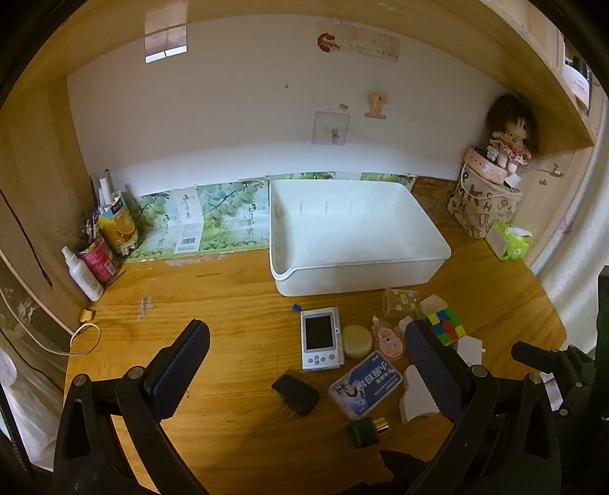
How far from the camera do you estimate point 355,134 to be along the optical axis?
428mm

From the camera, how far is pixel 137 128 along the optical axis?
315 mm

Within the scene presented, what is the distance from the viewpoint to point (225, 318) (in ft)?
1.14

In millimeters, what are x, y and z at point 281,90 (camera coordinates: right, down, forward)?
(-42, -294, 341)

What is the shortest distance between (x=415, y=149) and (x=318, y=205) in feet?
0.90

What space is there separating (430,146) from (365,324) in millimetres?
446

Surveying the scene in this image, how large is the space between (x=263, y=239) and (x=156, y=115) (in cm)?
33.9

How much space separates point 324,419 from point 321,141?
47.8 cm

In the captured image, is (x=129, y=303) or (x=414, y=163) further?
(x=414, y=163)

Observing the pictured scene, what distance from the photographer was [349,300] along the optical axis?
1.259ft

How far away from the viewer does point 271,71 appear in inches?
12.22

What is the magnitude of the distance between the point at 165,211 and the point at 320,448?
543 millimetres

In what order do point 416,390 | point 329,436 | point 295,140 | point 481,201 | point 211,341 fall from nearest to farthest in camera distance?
point 329,436
point 416,390
point 211,341
point 295,140
point 481,201

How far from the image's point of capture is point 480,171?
43.6cm

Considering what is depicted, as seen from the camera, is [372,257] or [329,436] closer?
[329,436]

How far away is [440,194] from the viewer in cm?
58.3

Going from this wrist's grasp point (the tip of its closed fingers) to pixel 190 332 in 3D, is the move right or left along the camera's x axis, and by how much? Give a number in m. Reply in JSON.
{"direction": "left", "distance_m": 0.050}

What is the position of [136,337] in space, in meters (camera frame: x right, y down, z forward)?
(-0.285, 0.140, 0.300)

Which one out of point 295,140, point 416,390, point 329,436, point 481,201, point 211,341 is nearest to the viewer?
point 329,436

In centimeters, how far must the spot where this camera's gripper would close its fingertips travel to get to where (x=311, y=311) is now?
21.0

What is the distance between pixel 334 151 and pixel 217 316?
0.39m

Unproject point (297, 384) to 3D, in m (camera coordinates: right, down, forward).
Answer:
(-0.010, 0.163, 0.263)

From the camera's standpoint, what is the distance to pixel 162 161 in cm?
38.1

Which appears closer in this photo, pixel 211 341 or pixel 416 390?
pixel 416 390

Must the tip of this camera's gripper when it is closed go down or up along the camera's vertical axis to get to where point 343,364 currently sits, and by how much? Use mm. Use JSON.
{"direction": "down", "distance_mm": 108}

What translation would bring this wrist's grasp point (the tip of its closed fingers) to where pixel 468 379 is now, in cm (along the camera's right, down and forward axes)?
(5.6, 0.8, -7.4)

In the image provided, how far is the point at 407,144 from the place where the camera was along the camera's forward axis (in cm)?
45.8
